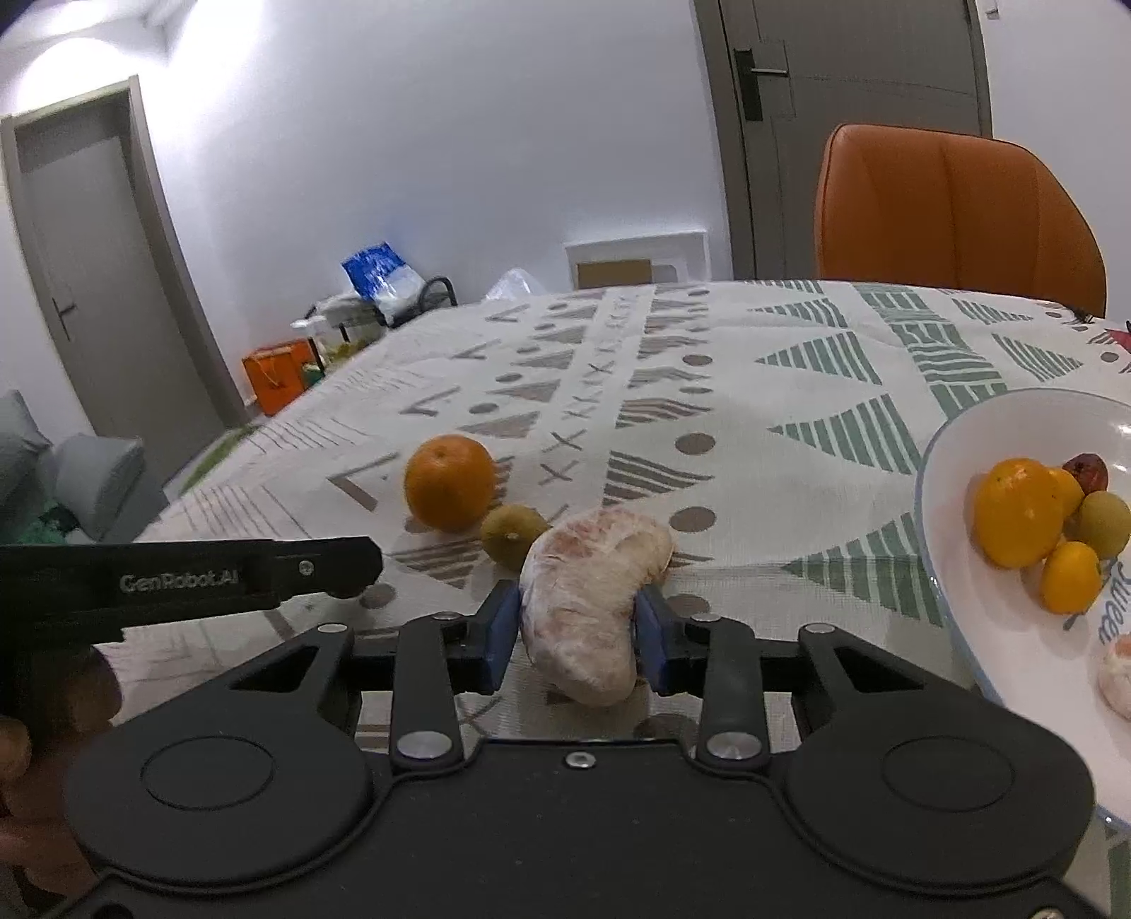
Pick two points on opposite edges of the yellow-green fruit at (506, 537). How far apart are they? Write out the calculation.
Actual size: about 2.4 cm
Edge pixels: (492, 558), (528, 506)
Apparent size = sqrt((528 - 492)^2 + (558 - 506)^2) = 63 px
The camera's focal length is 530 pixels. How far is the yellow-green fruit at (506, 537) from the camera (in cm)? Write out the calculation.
Distance = focal length * actual size / apparent size = 530 * 2.4 / 63 = 20.2 cm
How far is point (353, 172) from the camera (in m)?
1.601
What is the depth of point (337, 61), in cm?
133.1
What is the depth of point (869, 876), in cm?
3.2
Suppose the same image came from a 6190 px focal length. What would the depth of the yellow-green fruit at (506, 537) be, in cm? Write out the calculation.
Distance = focal length * actual size / apparent size = 6190 * 2.4 / 63 = 235.8 cm
